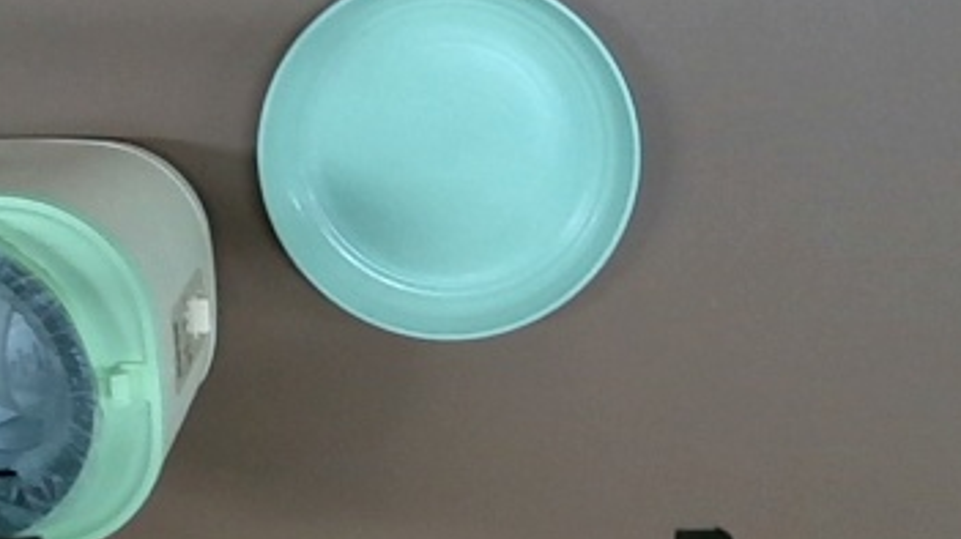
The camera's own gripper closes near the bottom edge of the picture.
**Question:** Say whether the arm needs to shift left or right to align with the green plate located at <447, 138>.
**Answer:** Right.

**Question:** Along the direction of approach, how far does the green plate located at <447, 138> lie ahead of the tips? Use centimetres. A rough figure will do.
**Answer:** 42 centimetres.

